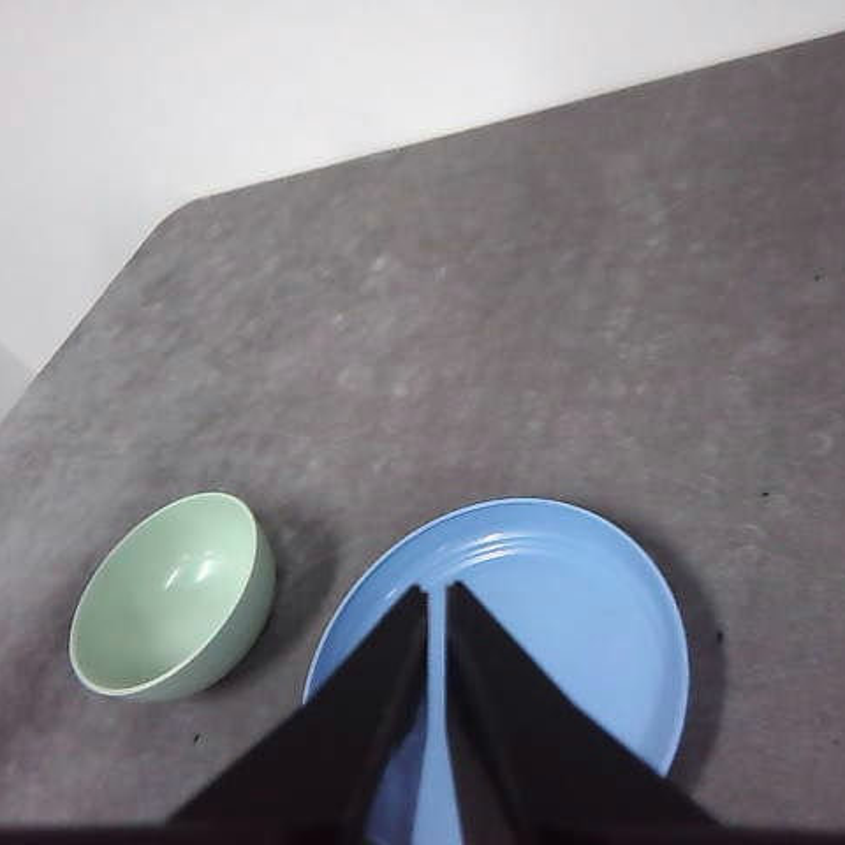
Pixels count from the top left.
### The gripper must shift which way to line up with the blue plate at column 569, row 585, left or right?
Right

### Along the gripper's pointing direction, would the blue plate at column 569, row 585 lie beyond a 0.2m advance? (Y/N)
Y

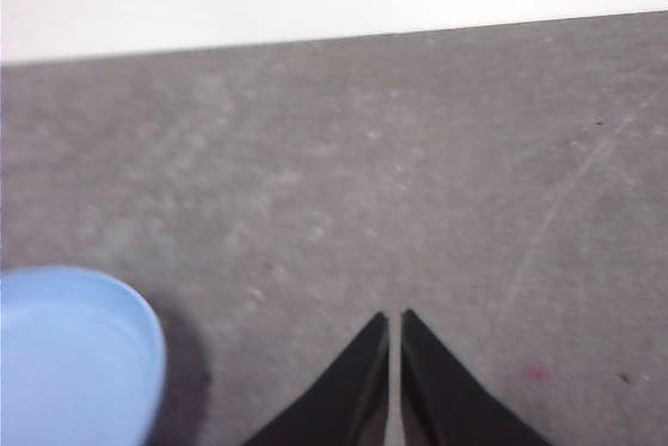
### The gripper must shift which way to line up with the blue plate at column 84, row 342, left or right?
Left

### Along the gripper's pointing direction, would the blue plate at column 84, row 342 lie beyond a 0.07m advance? (Y/N)
Y

